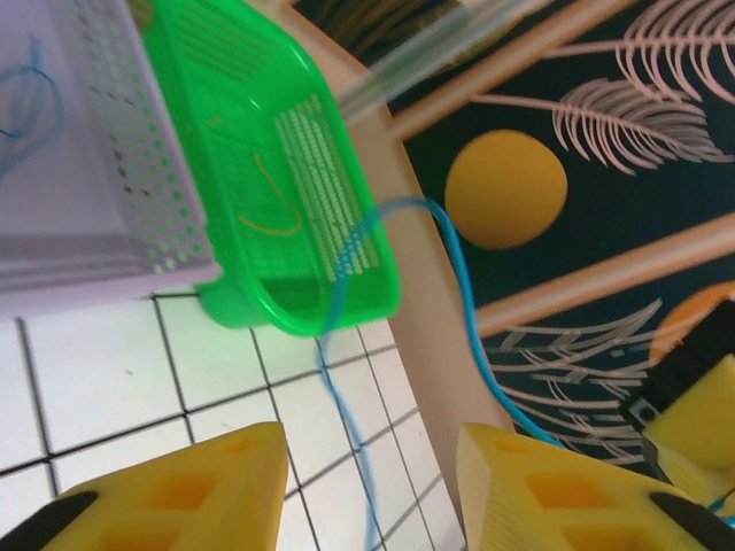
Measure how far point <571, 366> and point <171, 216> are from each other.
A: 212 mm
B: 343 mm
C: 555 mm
C
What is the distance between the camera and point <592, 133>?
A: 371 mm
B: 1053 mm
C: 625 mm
C
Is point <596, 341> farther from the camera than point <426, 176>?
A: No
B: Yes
A
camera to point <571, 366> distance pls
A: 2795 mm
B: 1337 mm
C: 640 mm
C
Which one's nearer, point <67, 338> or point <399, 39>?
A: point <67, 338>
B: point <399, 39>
A
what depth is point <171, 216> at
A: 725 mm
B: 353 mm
B
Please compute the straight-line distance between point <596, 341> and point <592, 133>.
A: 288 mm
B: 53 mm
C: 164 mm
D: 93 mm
A
